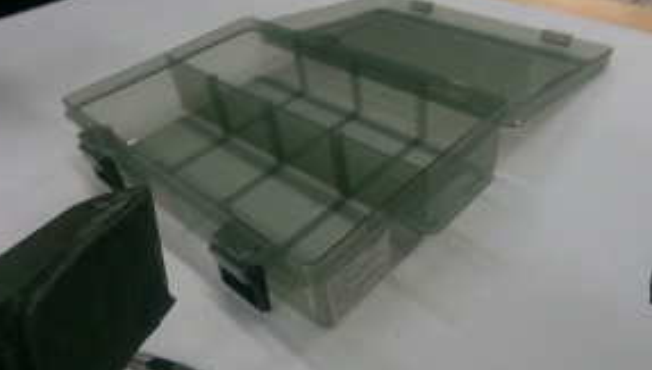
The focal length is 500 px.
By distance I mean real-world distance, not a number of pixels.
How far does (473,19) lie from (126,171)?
0.899ft

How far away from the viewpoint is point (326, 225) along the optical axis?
23.4 cm

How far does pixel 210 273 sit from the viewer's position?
224 millimetres

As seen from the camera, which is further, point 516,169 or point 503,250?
point 516,169

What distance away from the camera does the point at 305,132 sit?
242mm

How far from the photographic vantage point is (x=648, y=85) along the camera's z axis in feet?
0.960

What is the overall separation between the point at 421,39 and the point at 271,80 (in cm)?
11.9

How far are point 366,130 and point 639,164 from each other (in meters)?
0.147

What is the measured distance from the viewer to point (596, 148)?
0.829 ft

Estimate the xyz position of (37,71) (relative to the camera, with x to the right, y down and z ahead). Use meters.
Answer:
(-0.229, -0.090, 0.421)

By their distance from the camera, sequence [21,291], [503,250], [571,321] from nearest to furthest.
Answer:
1. [21,291]
2. [571,321]
3. [503,250]

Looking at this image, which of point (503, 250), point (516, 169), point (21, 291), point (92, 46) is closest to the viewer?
point (21, 291)

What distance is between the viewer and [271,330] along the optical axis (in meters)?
0.196

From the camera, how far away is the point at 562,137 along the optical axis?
26.5cm

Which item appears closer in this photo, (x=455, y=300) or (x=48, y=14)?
(x=455, y=300)

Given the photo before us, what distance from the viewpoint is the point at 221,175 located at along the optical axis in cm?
27.7

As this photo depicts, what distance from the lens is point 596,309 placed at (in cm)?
17.9

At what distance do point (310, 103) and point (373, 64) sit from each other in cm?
6.1

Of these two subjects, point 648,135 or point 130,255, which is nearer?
point 130,255

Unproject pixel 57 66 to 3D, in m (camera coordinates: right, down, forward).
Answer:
(-0.213, -0.094, 0.421)

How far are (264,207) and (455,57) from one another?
18.6 centimetres

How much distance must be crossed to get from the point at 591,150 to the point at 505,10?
0.660 ft

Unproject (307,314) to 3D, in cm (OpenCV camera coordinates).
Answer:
(-0.7, 5.0, 19.1)
